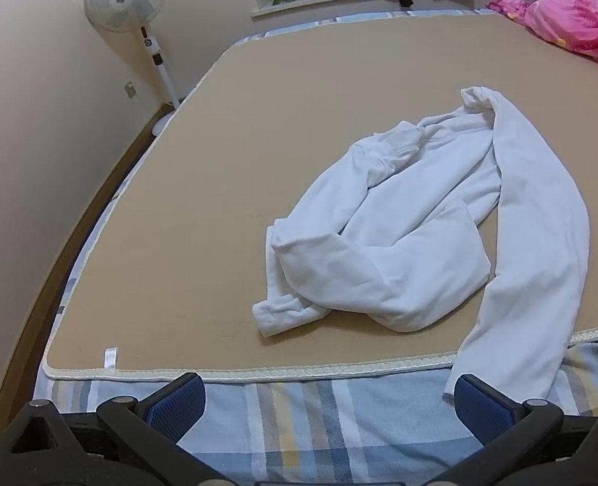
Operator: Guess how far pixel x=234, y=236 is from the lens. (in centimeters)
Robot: 56.0
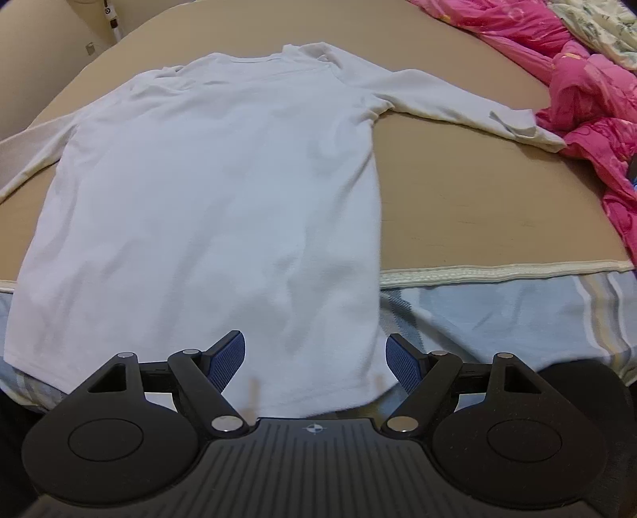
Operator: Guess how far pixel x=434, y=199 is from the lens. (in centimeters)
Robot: 27.7
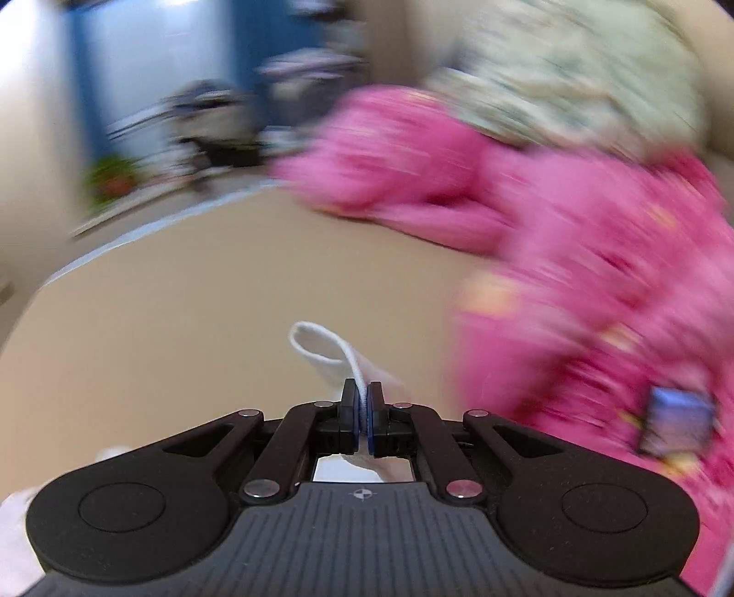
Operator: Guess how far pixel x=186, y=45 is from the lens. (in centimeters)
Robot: 162.5
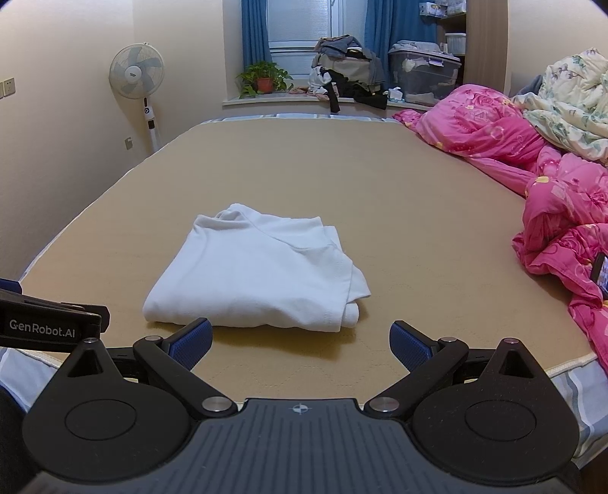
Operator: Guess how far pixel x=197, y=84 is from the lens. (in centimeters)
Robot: 177.9
